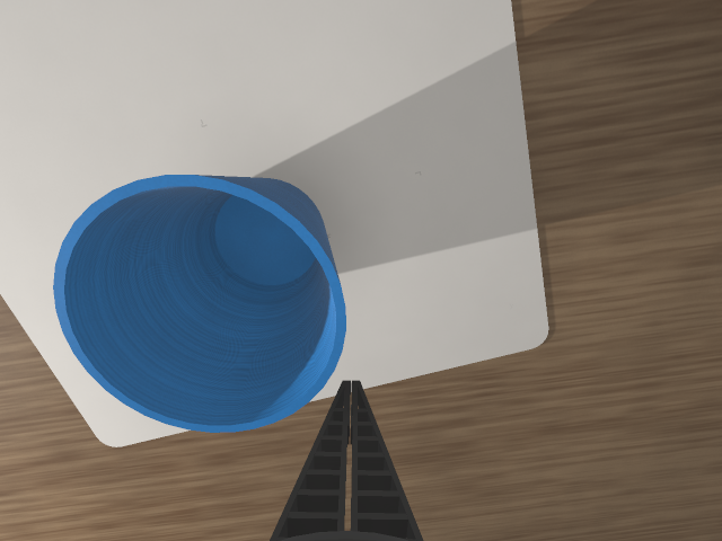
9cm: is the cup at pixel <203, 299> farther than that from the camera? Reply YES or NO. YES
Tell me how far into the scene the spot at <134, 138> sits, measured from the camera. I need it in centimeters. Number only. 18.4
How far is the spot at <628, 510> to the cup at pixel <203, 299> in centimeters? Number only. 33.2
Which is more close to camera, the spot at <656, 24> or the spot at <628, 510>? spot at <656, 24>
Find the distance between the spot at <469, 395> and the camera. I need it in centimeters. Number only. 24.3
